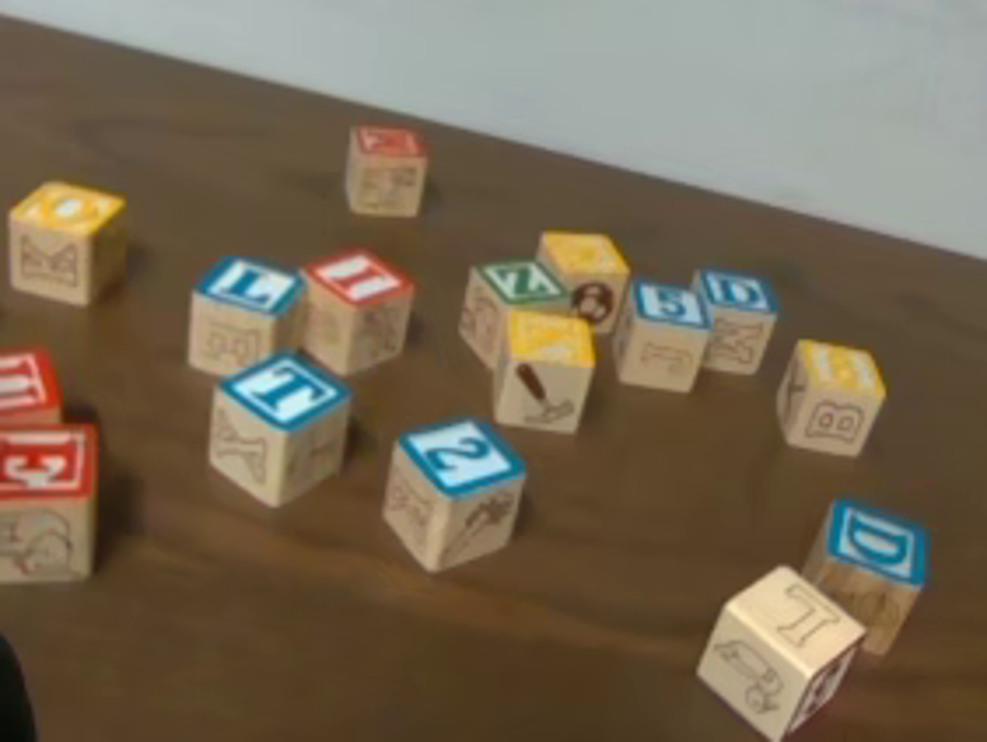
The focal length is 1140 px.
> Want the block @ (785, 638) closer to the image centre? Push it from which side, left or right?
right
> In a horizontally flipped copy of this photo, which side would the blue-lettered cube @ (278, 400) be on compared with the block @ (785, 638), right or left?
right
